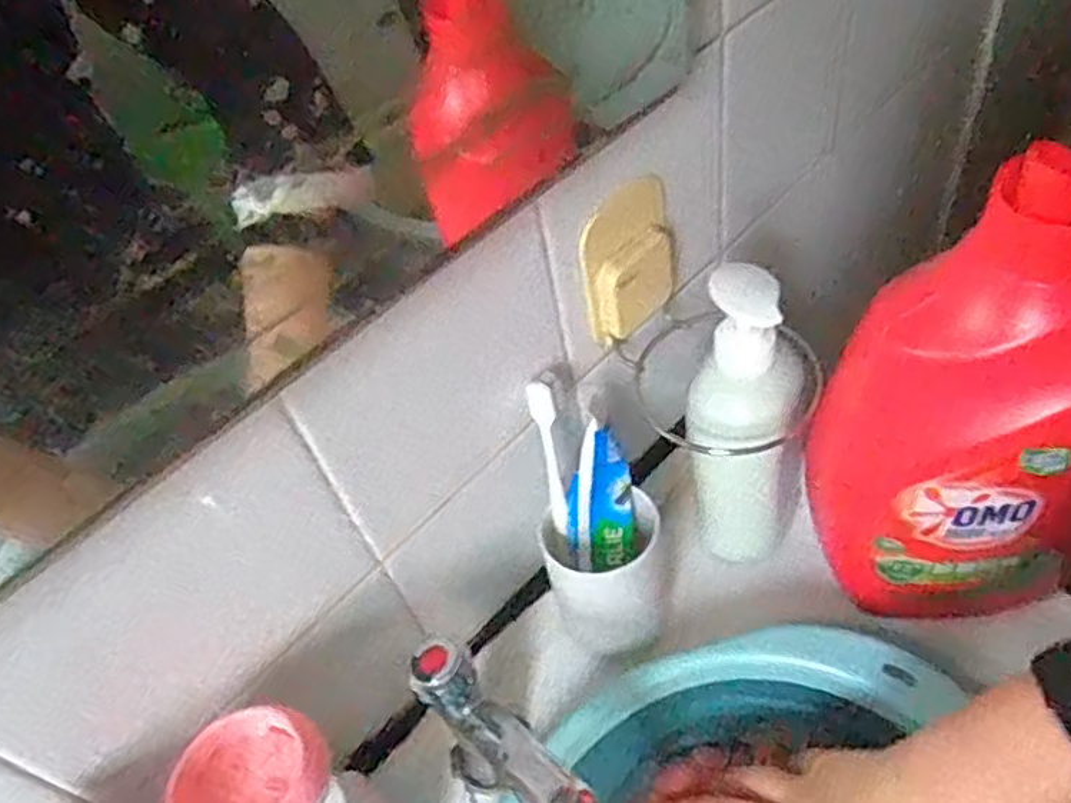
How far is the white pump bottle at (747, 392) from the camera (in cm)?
50.7
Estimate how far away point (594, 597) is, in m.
0.462
